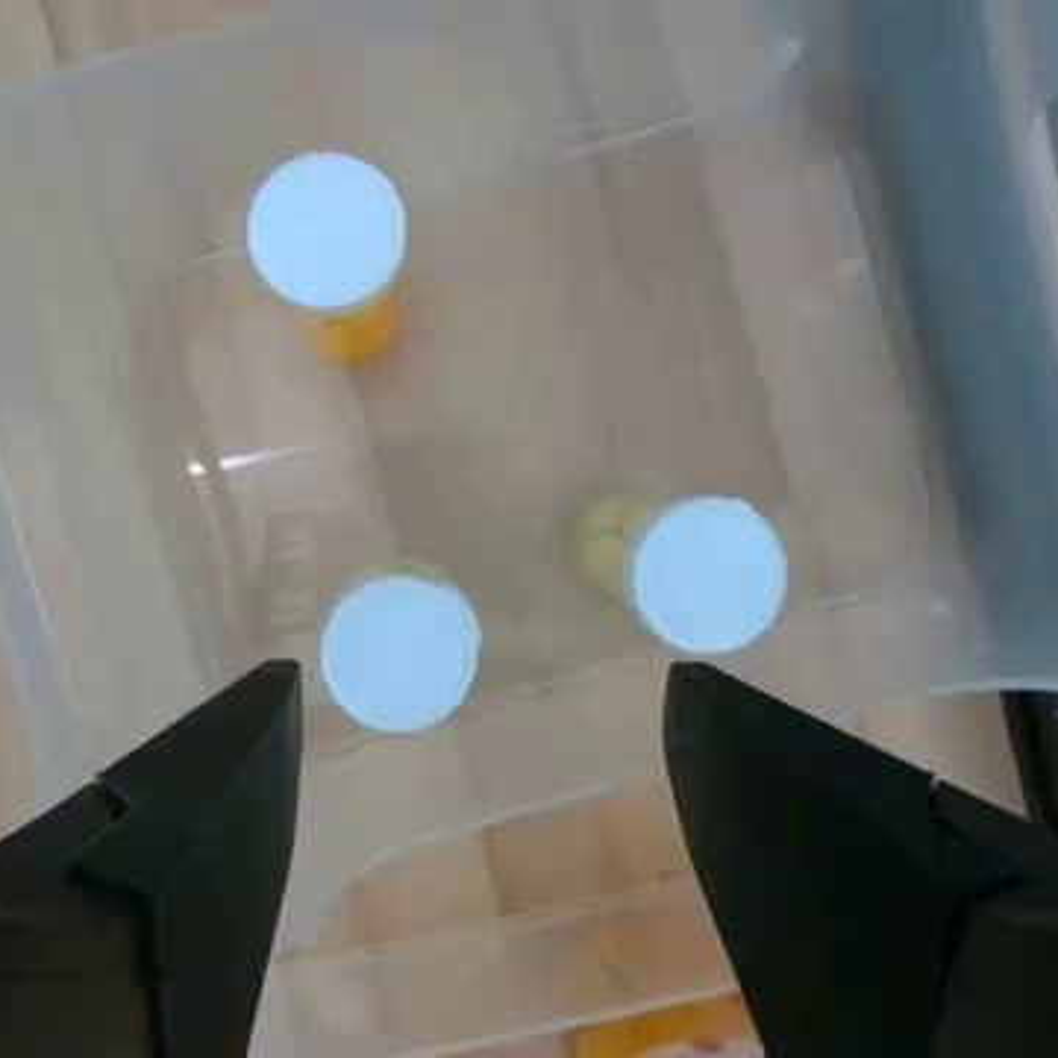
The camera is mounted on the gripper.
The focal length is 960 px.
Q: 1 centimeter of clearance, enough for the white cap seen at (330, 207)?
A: no
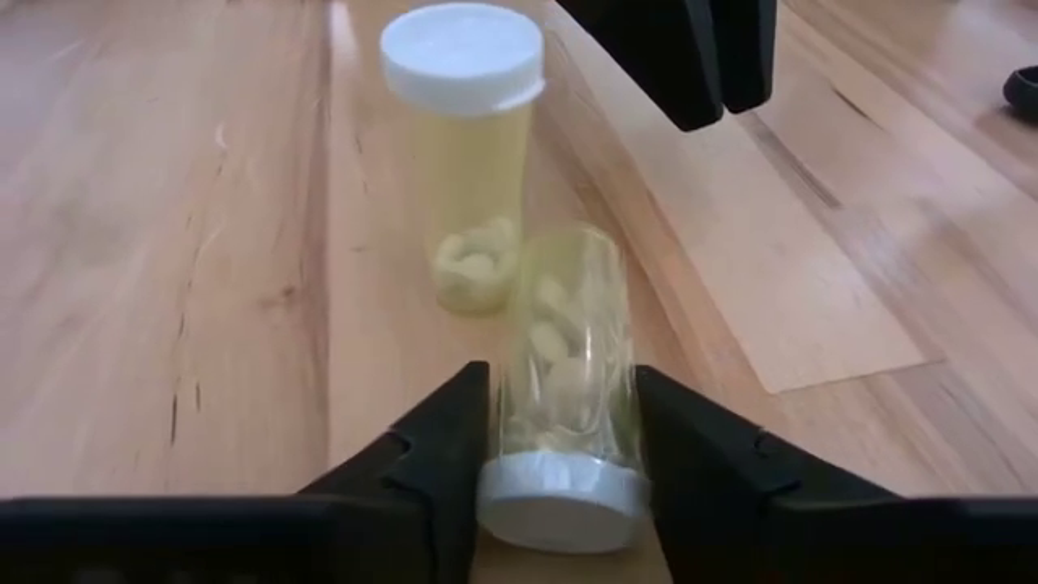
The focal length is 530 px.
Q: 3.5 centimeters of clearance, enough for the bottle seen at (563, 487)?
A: yes
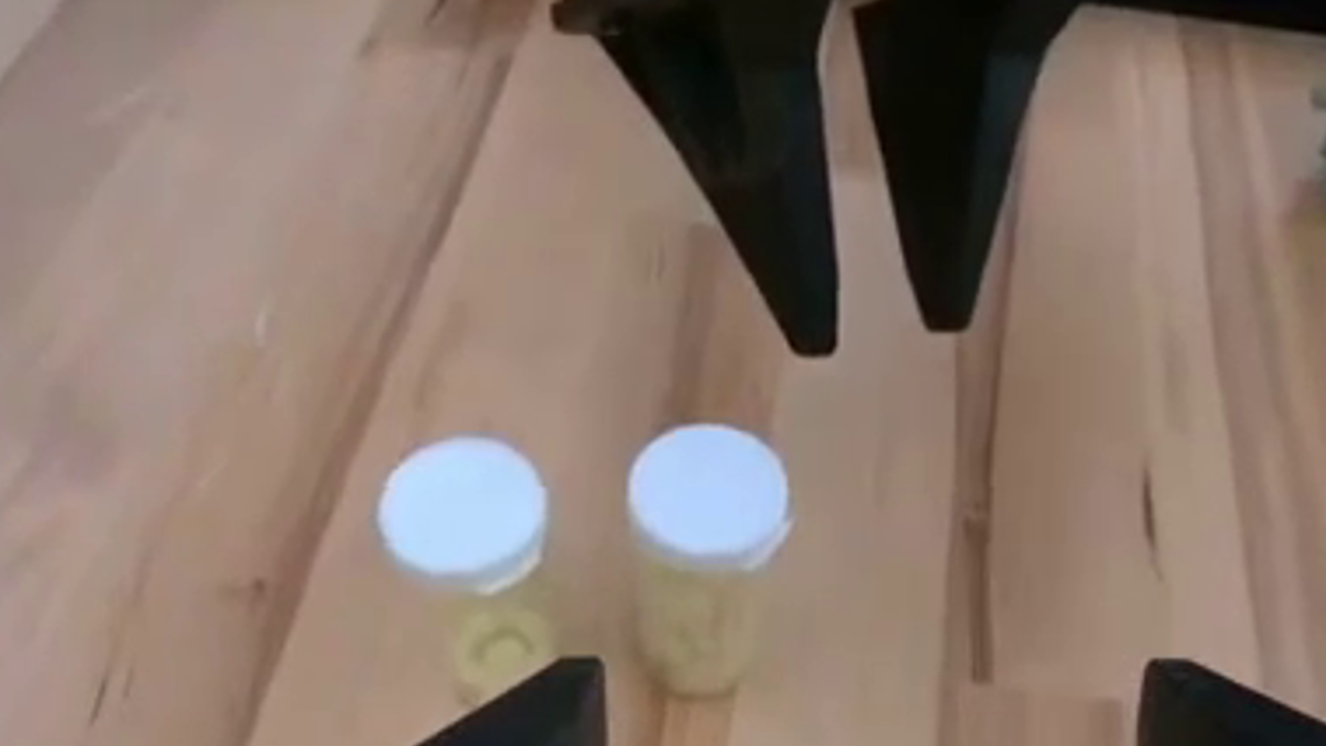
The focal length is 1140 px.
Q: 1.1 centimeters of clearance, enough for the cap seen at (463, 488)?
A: no
